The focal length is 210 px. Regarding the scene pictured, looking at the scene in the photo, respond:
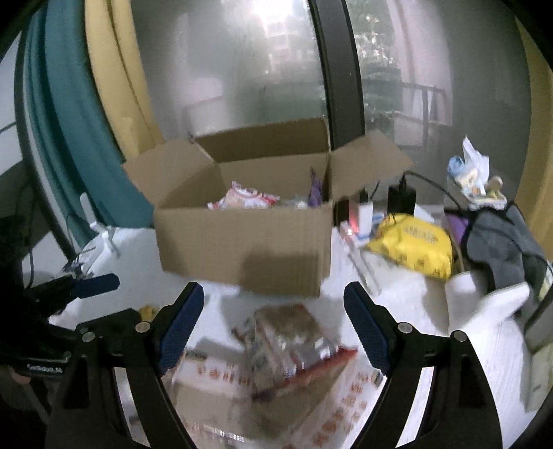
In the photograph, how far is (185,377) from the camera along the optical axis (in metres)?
0.159

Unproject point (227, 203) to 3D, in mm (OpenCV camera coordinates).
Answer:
(-84, -41, 377)

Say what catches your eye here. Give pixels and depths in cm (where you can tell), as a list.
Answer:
- foil-wrapped packet (294,342): 18.1 cm
- yellow bag (415,242): 24.5 cm
- frosted window (242,69)

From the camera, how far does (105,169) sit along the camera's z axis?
39.8 centimetres

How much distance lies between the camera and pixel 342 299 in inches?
10.68

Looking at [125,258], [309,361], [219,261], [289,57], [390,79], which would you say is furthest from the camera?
[125,258]

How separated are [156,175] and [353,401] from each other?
1.430 ft

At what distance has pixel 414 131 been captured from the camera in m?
0.375

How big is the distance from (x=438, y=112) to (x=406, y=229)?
1.088 feet

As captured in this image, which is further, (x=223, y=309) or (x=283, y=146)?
(x=283, y=146)

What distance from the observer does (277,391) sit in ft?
0.456

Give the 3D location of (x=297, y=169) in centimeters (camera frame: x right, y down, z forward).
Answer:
(5.1, -12.4, 45.5)

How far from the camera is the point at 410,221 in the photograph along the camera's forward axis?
0.273m

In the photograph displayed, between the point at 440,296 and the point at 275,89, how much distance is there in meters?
0.505

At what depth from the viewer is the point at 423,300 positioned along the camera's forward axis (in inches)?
9.04

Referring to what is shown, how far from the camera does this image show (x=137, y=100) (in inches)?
12.00

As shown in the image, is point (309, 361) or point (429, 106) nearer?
point (309, 361)

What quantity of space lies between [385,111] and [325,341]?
1.481 ft
